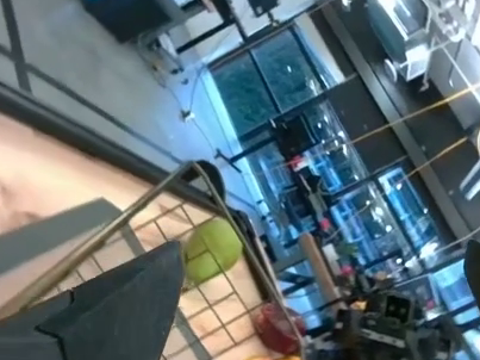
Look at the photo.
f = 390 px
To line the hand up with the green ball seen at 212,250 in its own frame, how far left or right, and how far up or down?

Left: 11.1 cm, then down: 18.8 cm.

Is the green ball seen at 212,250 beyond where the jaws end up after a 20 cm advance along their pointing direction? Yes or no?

Yes.

